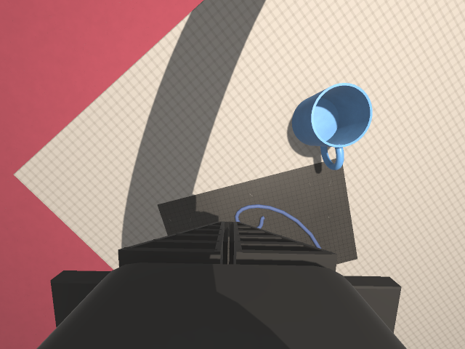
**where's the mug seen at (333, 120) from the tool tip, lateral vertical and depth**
right: 0.171 m / up: 0.094 m / forward: 0.216 m

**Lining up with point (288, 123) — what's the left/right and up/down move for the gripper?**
right: 0.096 m / up: 0.090 m

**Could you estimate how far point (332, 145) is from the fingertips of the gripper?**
0.205 m

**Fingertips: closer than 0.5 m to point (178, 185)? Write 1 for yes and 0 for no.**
1

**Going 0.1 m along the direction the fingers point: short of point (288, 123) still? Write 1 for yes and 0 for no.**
1

